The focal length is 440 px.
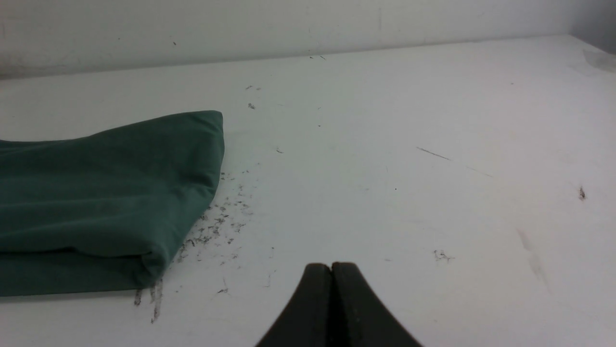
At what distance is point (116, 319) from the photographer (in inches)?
11.63

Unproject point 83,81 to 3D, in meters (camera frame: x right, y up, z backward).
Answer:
(-0.368, 0.157, -0.689)

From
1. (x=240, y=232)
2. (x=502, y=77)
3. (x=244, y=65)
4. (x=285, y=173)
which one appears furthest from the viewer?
(x=244, y=65)

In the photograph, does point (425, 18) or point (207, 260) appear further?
point (425, 18)

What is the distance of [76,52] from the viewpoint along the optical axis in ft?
2.375

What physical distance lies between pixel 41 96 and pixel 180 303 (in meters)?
0.508

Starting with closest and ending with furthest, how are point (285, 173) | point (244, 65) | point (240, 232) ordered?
1. point (240, 232)
2. point (285, 173)
3. point (244, 65)

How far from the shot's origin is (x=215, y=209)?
15.38 inches

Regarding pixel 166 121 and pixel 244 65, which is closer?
pixel 166 121

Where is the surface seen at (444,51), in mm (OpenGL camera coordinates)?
(212, 216, -729)

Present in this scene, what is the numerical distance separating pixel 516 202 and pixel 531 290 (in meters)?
0.103

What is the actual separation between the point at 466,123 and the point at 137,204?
365 millimetres

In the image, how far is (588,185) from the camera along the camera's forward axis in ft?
1.306

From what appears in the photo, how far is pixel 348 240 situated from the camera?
0.348 m

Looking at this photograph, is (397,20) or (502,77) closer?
(502,77)

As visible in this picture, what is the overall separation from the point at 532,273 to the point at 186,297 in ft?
0.805

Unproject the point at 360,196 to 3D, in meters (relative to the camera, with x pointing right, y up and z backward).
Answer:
(0.039, -0.014, -0.397)

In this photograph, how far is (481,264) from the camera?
1.054 ft

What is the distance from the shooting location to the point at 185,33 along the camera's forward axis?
720 mm

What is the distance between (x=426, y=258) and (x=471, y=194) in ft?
0.323

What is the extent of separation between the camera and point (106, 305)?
30.7cm

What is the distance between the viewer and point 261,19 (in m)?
0.717

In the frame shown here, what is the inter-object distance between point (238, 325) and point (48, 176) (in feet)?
0.837
